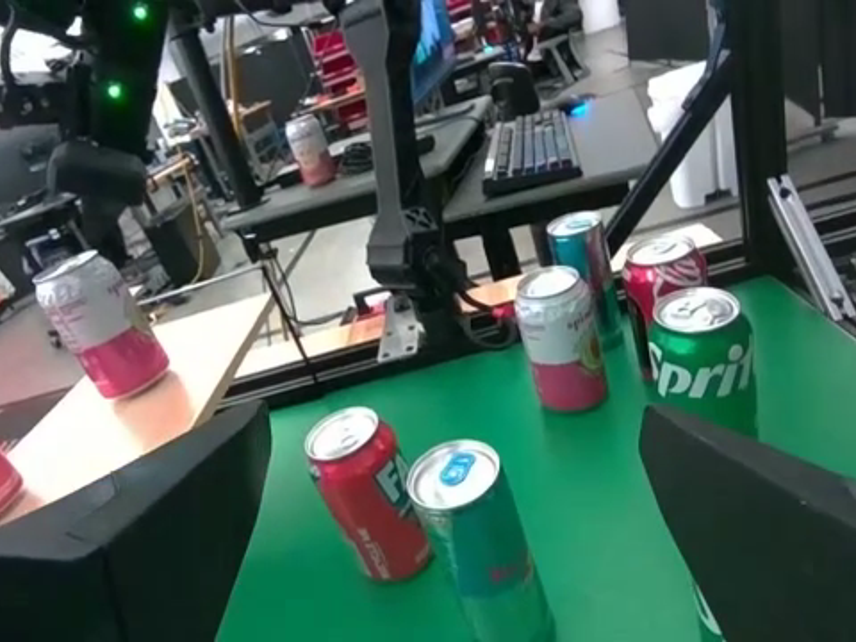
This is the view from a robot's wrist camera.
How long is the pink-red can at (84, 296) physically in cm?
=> 12.4cm
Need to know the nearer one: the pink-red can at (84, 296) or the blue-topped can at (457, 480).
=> the blue-topped can
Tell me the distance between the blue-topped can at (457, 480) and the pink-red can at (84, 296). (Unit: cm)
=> 35.1cm
